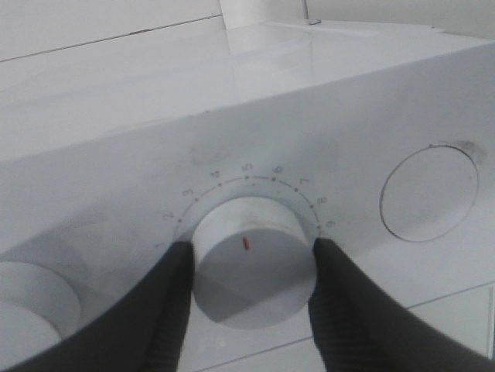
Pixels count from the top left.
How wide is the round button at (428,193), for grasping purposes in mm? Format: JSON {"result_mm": 34}
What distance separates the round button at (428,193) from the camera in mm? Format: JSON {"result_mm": 129}
